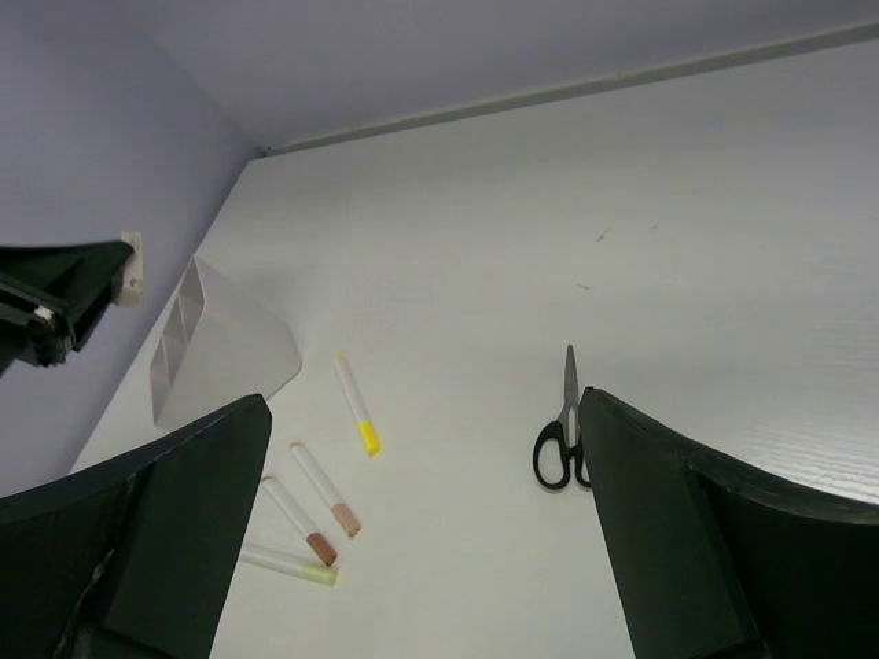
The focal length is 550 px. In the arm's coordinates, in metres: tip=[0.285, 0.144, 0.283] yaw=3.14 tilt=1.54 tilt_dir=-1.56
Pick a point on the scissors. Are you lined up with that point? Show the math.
Scissors: pixel (556, 431)
Where the gripper would land, going straight down: (640, 590)
Offset right in the picture ~ -0.034 m
Offset up in the picture ~ 0.112 m
Picture right, in the arm's axes = (cos(yaw), sin(yaw)) = (cos(3.14), sin(3.14)) = (-1.000, 0.002)
Picture up, in the arm's axes = (-sin(yaw), cos(yaw)) = (-0.002, -1.000)
Move = offset right * picture right + offset up * picture up = -0.034 * (-1.000, 0.002) + 0.112 * (-0.002, -1.000) = (0.034, -0.112) m
New position = tip + move = (0.285, 0.144) + (0.034, -0.112) = (0.319, 0.032) m
Length of the move = sqrt(0.034**2 + (-0.112)**2) = 0.117 m
Lined up (within 0.02 m)? 0.117 >= 0.02, so no
